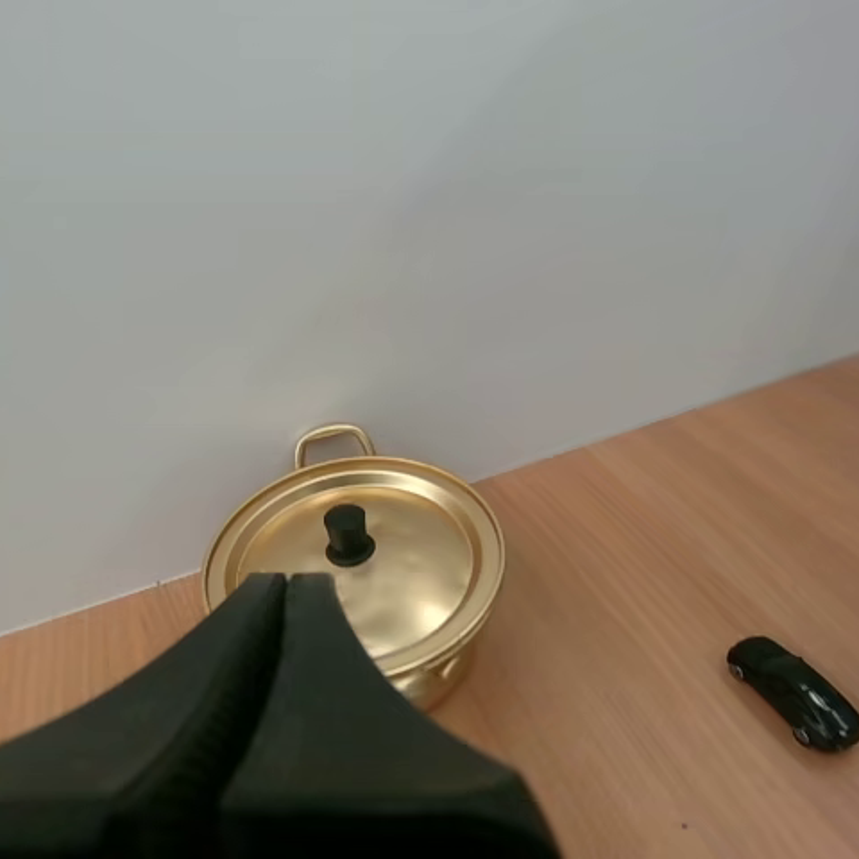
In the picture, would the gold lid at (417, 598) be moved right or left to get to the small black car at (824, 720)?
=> right
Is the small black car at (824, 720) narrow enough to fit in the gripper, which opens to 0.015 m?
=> no
